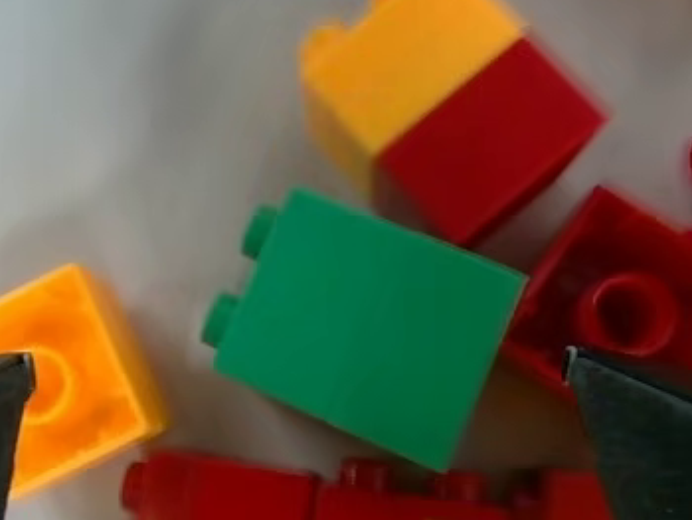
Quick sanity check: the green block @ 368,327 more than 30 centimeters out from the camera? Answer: nope
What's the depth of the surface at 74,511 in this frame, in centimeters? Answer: 13.0
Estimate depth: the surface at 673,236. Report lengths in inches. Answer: 4.7
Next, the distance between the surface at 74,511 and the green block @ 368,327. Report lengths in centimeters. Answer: 6.4
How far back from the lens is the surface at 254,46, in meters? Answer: 0.148
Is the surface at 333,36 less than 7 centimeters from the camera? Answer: nope
